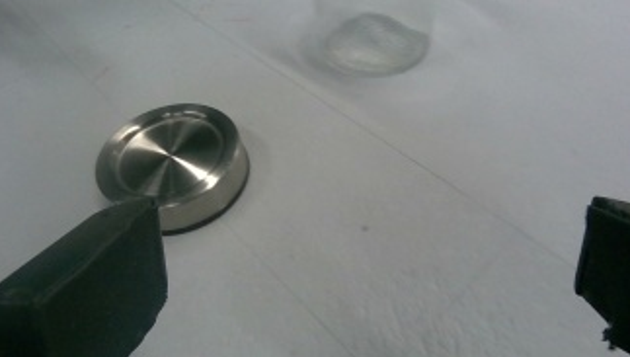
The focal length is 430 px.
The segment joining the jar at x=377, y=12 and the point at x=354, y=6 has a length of 1.4 cm.
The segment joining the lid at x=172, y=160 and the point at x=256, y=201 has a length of 4.5 cm.
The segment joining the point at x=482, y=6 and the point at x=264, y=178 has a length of 21.1 cm.
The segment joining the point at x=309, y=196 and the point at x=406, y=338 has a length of 8.2 cm.
